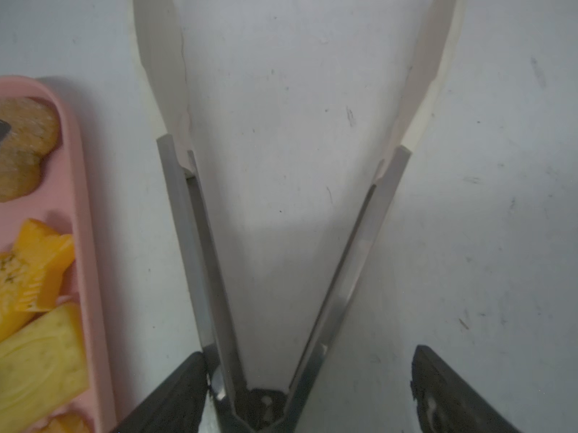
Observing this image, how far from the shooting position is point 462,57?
13.9 cm

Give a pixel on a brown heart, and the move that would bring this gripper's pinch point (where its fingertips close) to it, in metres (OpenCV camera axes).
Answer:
(3, 147), offset (-0.143, -0.085, 0.025)

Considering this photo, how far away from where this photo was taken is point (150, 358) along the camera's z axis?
0.107 metres

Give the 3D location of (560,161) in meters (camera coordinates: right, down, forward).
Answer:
(0.140, -0.027, 0.126)

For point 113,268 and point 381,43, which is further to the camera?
point 381,43

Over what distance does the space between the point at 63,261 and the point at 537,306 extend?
0.217m

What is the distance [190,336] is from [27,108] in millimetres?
135

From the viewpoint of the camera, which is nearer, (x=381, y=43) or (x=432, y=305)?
(x=432, y=305)

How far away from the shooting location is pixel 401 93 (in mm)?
135

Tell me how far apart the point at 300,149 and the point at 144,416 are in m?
0.115

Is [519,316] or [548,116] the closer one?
[519,316]

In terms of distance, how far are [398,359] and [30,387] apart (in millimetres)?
155

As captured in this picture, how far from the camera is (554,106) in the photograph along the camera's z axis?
13.2cm

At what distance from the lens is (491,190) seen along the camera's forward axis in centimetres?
12.4

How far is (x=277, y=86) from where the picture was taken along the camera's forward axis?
0.454ft

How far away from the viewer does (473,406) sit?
2.46 inches

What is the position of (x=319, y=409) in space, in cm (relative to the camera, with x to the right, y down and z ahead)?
(1.3, 7.8, 10.2)

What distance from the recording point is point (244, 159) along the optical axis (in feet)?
0.424
